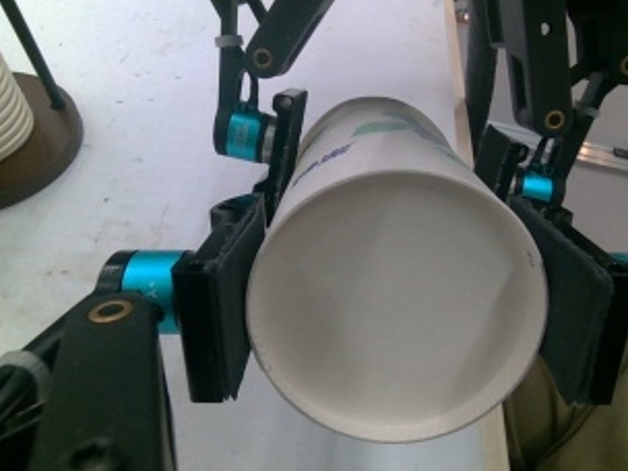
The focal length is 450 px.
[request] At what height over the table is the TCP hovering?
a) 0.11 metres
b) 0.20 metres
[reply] a
